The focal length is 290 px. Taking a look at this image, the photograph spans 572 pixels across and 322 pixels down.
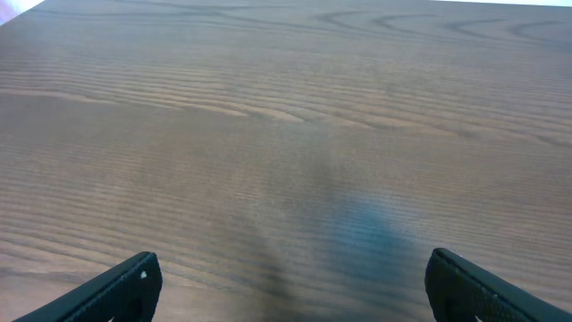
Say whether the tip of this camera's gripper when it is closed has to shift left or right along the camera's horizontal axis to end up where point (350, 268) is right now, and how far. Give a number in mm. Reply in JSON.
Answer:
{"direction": "right", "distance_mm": 47}

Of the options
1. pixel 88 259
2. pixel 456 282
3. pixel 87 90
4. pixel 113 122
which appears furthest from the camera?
pixel 87 90

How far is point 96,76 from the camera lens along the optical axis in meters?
0.376

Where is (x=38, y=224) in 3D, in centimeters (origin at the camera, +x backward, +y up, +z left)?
(-24.0, -5.3, 20.8)

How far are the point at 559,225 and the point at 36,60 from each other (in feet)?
2.062

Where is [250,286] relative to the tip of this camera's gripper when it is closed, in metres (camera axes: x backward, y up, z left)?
(-0.110, -0.055, 0.026)

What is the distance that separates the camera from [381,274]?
20.9 cm

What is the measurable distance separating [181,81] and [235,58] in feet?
0.265

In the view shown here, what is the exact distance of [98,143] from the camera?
0.298 m

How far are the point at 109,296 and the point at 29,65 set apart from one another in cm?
47.9

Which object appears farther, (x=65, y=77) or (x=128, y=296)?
(x=65, y=77)

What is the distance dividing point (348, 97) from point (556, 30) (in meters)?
0.369

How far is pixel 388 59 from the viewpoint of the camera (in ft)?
1.278

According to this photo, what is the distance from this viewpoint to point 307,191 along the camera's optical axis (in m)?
0.256

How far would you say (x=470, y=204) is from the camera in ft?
0.804

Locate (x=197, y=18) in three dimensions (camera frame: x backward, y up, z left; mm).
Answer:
(-482, 239, 151)

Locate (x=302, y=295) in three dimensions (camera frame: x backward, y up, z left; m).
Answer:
(-0.201, -0.093, -0.010)

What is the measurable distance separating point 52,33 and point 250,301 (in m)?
0.524

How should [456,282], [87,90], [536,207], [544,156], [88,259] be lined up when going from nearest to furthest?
1. [456,282]
2. [88,259]
3. [536,207]
4. [544,156]
5. [87,90]

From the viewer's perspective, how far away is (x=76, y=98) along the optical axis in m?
0.347

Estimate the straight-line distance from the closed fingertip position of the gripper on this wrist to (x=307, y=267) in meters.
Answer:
0.127

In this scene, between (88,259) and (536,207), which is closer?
(88,259)

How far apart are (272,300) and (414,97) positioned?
0.883 feet

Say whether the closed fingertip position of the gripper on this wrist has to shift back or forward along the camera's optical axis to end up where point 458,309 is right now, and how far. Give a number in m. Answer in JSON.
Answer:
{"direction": "back", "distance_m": 0.026}

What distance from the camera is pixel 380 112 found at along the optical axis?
322mm

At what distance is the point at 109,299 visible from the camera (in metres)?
0.072
